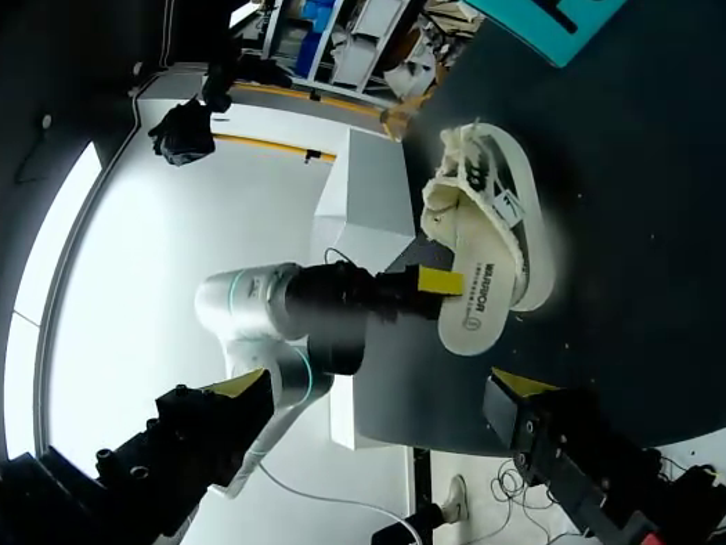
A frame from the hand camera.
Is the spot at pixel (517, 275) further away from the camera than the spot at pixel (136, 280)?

No.

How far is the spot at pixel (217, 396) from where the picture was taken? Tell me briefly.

Its depth is about 8.1 cm.

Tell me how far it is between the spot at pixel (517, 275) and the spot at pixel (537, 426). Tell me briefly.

That's roughly 20.9 cm.

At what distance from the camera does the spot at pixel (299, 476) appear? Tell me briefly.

About 131.0 cm from the camera.

